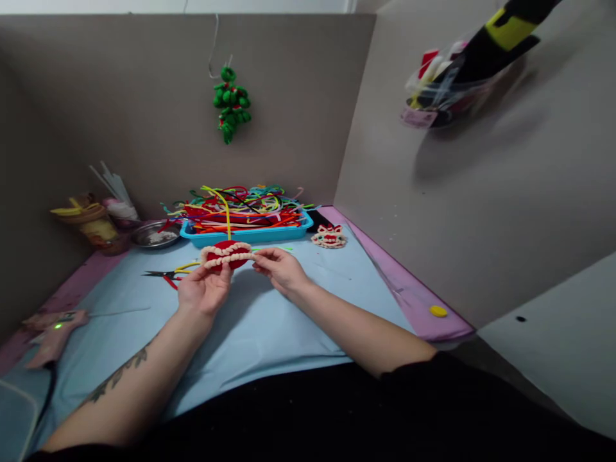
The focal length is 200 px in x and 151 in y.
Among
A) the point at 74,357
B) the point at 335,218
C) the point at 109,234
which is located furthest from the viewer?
the point at 335,218

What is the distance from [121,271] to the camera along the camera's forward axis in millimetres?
412

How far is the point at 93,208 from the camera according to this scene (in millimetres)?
380

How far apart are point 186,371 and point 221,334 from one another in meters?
0.073

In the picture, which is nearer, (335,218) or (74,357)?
(74,357)

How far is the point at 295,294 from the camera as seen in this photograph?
346 millimetres

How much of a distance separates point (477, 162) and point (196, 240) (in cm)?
58.4

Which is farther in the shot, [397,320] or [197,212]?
[197,212]

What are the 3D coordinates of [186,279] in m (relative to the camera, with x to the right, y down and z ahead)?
(-0.206, 0.111, 0.310)

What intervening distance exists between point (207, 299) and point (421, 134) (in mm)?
537

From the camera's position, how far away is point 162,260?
0.465 metres

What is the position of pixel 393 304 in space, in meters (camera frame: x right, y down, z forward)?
(0.160, 0.191, 0.433)

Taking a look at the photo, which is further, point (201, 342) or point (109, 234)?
point (109, 234)

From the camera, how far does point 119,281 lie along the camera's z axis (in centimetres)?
38.0

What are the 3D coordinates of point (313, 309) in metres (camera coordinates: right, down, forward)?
(0.007, 0.166, 0.329)

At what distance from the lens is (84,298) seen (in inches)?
13.09

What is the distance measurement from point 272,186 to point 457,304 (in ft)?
1.916

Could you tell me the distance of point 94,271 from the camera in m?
0.396

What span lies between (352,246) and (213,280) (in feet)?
1.274

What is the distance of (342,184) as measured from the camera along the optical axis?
0.723 metres

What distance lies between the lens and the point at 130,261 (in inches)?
17.55

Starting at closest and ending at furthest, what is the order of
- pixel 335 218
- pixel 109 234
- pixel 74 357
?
pixel 74 357, pixel 109 234, pixel 335 218

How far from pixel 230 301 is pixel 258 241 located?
0.725ft
